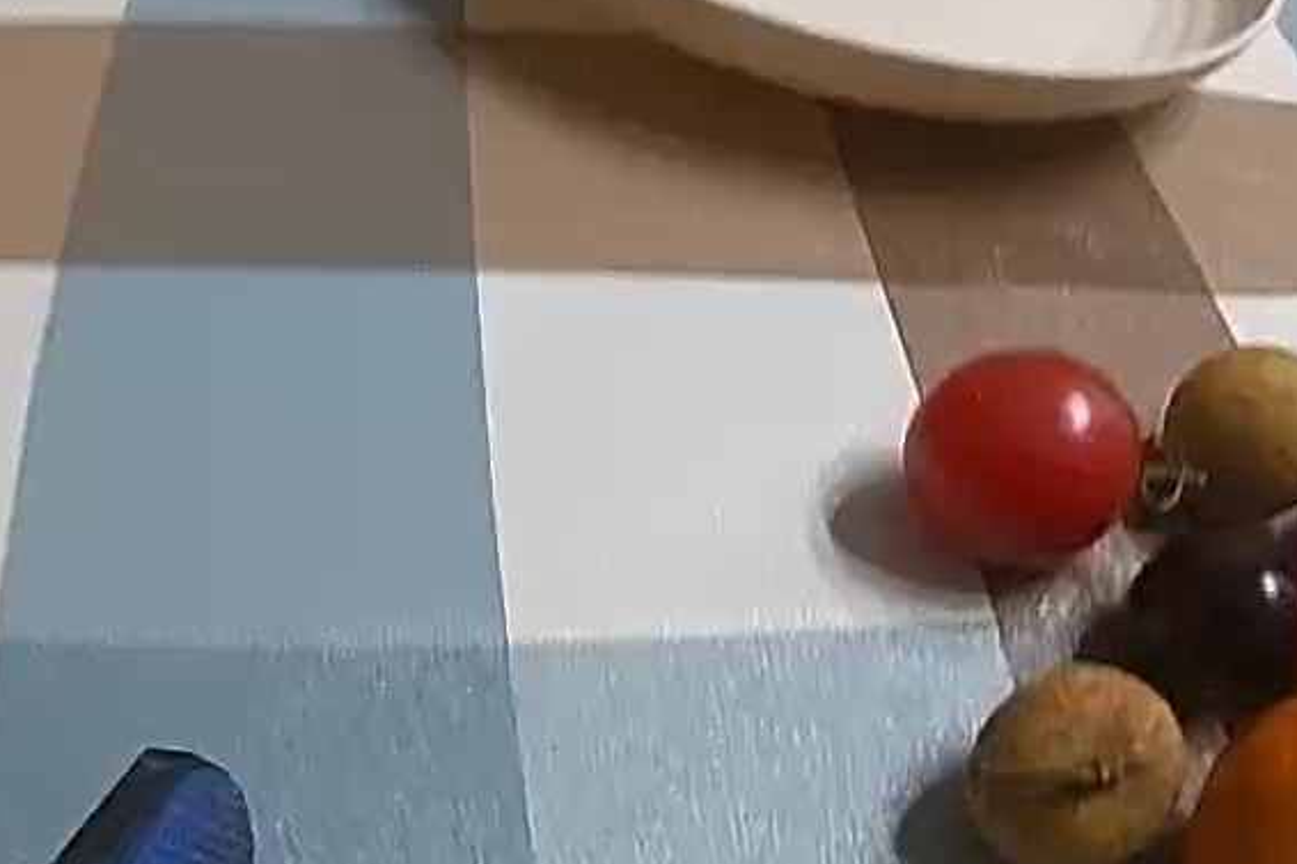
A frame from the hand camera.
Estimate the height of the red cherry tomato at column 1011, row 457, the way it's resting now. 3 centimeters
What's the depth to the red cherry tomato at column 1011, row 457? 18 centimeters
